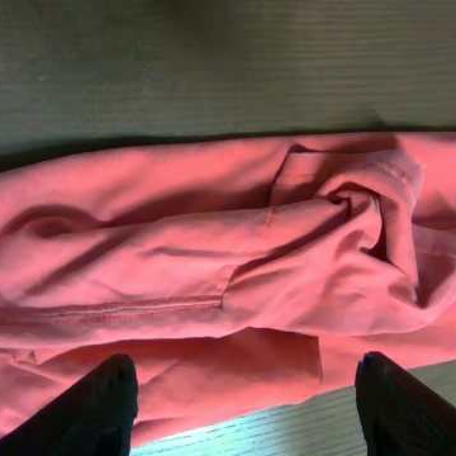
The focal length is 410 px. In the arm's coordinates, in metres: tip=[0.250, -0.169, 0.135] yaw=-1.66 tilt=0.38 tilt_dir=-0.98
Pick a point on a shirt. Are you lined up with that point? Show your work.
Shirt: pixel (156, 265)
Spot straight below the gripper: (177, 248)
Gap right in the picture ≈ -0.010 m
Gap up in the picture ≈ -0.008 m
Picture right, in the arm's axes = (cos(yaw), sin(yaw)) = (cos(-1.66), sin(-1.66)) = (-0.089, -0.996)
Picture up, in the arm's axes = (-sin(yaw), cos(yaw)) = (0.996, -0.089)
Move = gap right · picture right + gap up · picture up = -0.010 · (-0.089, -0.996) + (-0.008) · (0.996, -0.089) = (-0.007, 0.011) m
Target = tip + move = (0.250, -0.169) + (-0.007, 0.011) = (0.243, -0.158) m
Length of the move = √((-0.007)² + 0.011²) = 0.013 m
Lined up (within 0.02 m)? 0.013 < 0.02, so yes
